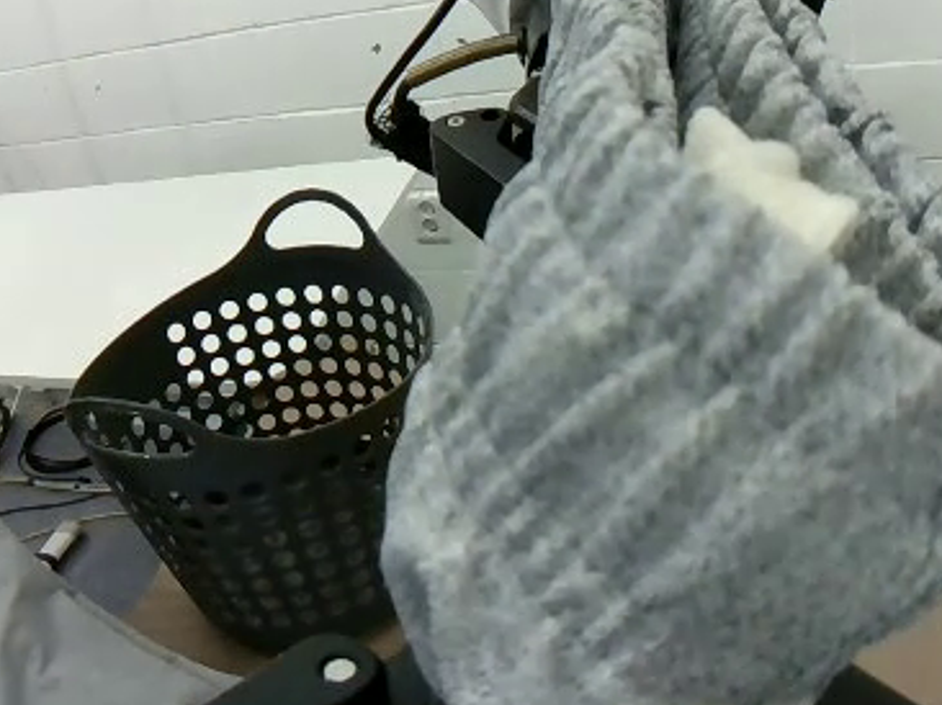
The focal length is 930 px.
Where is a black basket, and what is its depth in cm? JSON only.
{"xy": [307, 320], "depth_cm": 70.5}
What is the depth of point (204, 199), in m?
1.404
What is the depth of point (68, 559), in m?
1.979
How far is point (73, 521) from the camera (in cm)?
209.8
